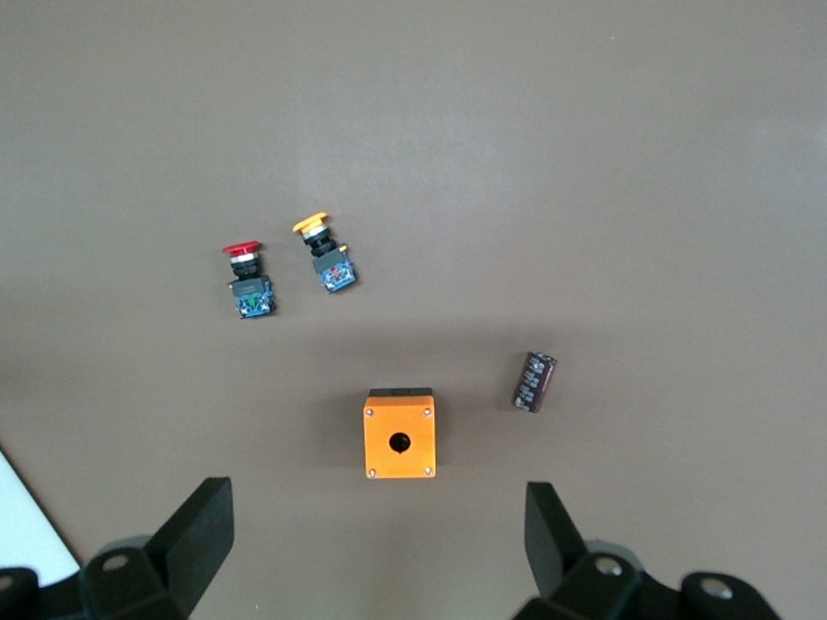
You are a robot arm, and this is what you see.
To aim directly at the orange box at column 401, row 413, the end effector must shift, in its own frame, down.
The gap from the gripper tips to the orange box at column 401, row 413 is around 14 inches.
